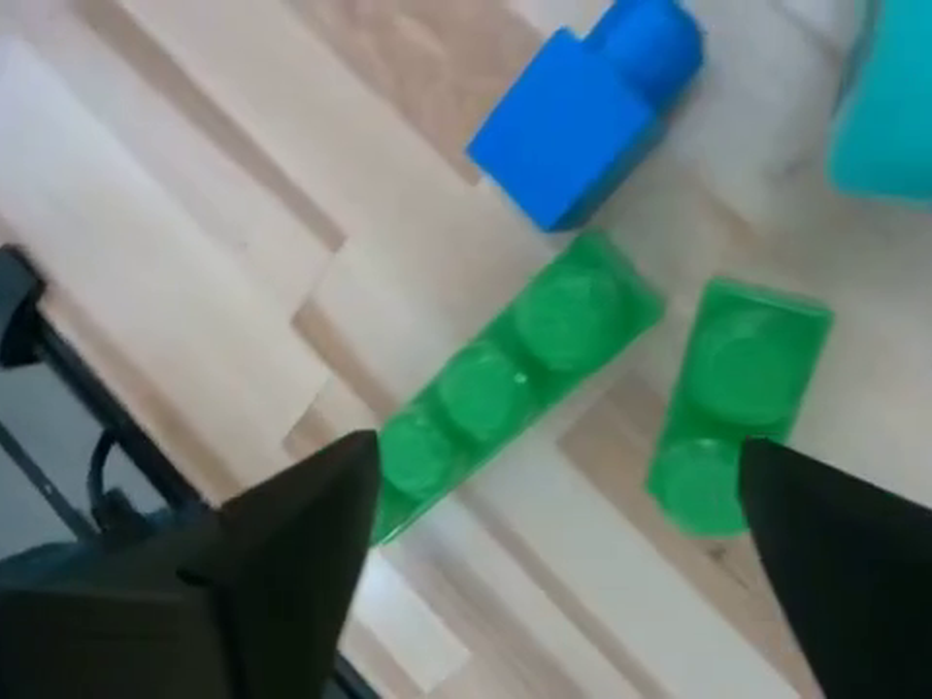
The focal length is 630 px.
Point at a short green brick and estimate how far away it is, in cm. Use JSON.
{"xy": [734, 397], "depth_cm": 14.3}
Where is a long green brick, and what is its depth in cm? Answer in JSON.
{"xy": [501, 391], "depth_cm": 16.6}
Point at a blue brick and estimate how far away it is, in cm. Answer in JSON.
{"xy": [583, 105], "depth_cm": 14.8}
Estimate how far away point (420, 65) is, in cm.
19.4
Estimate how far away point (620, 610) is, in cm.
21.0
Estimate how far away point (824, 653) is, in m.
0.083
